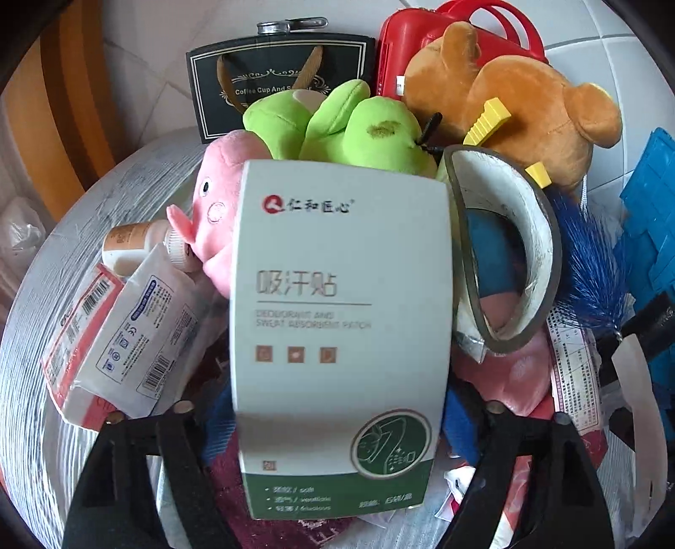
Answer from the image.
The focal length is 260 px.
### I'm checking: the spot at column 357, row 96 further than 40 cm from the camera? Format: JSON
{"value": false}

